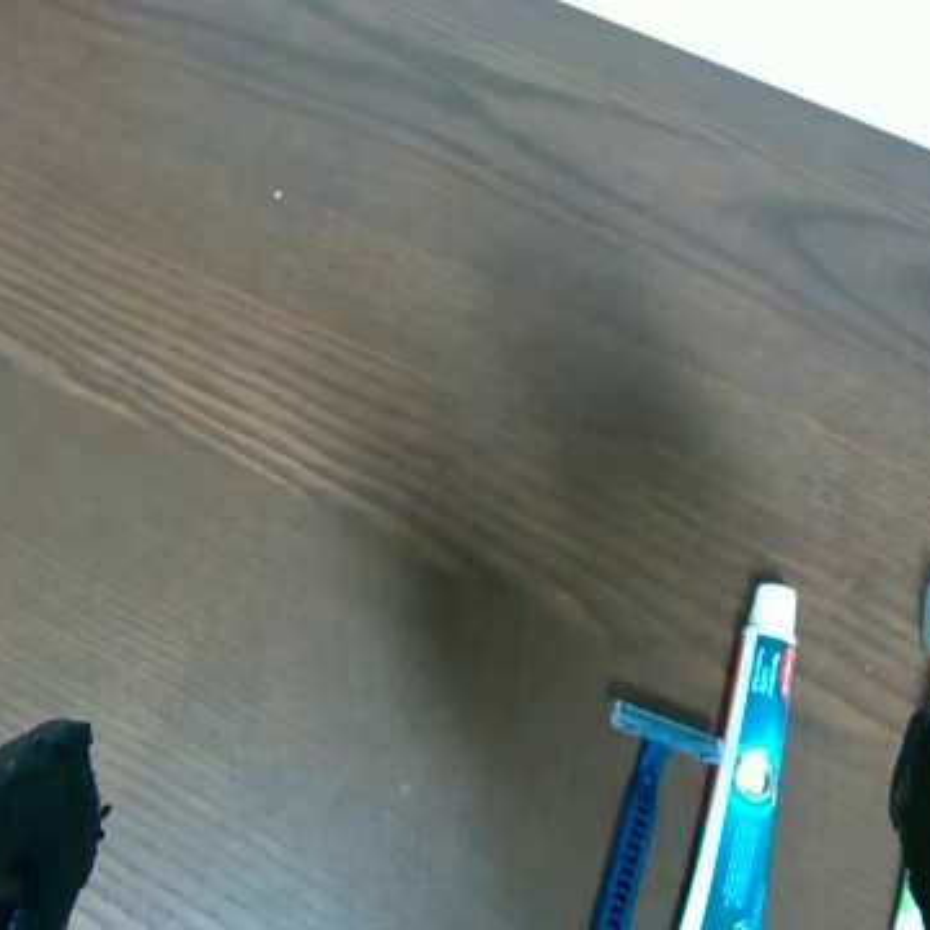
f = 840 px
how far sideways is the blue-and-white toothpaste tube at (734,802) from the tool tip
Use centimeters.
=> right 9.5 centimeters
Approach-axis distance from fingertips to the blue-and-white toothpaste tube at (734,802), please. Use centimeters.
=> 15.3 centimeters
